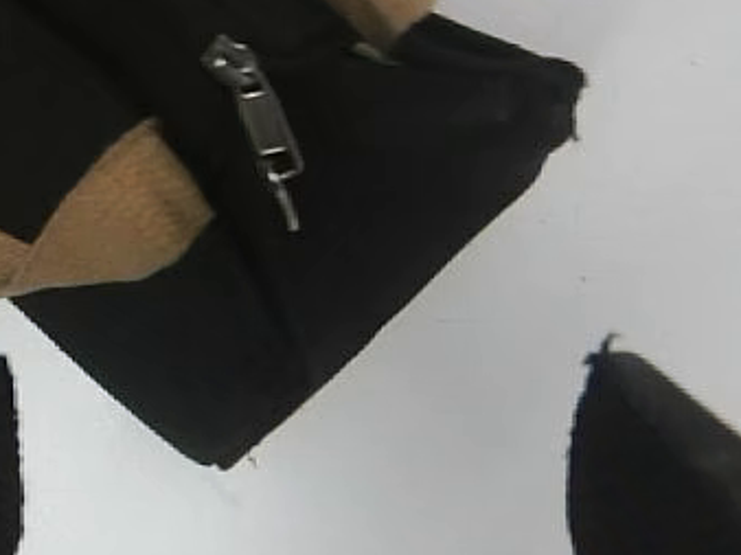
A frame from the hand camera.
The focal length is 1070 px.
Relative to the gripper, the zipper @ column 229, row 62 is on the left.
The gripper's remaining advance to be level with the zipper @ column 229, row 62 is 11.8 centimeters.
